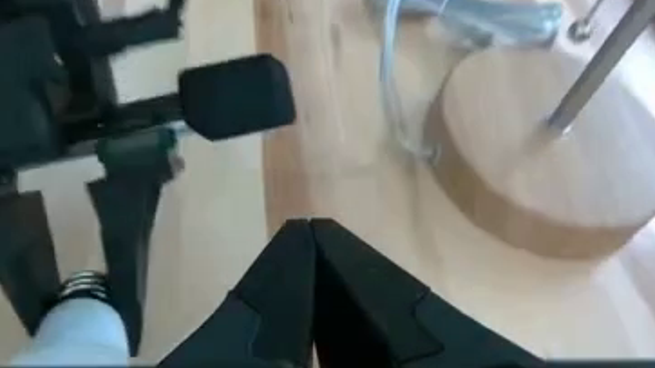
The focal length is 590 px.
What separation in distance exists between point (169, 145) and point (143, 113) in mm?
15

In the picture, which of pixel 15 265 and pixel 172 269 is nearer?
pixel 15 265

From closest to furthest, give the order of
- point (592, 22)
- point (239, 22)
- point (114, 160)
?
point (114, 160), point (239, 22), point (592, 22)

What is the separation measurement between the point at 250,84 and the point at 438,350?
14.6 centimetres

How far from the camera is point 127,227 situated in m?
0.208

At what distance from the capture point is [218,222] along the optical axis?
1.034 ft

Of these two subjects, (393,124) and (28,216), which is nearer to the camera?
(28,216)

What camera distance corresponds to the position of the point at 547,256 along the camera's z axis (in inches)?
13.42

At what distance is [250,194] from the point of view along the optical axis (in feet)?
1.078

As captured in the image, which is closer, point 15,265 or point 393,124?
point 15,265

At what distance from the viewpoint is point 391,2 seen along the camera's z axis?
40.3cm

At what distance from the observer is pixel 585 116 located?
14.39 inches

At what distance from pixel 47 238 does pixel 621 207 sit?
0.287 metres

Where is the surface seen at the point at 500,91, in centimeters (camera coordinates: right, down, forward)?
(10.3, -5.6, 36.6)

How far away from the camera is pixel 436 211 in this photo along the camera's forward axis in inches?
13.60

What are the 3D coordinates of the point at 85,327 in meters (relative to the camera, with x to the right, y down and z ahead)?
(-0.081, 0.048, 0.193)

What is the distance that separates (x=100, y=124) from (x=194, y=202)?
0.128 metres

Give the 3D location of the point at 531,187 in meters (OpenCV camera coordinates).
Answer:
(0.108, 0.001, 0.328)

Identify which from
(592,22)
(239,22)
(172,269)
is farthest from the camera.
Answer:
(592,22)

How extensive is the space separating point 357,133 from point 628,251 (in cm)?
16.8

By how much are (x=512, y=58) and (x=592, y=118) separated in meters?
0.060

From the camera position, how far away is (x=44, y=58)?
149mm

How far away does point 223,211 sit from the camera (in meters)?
0.320
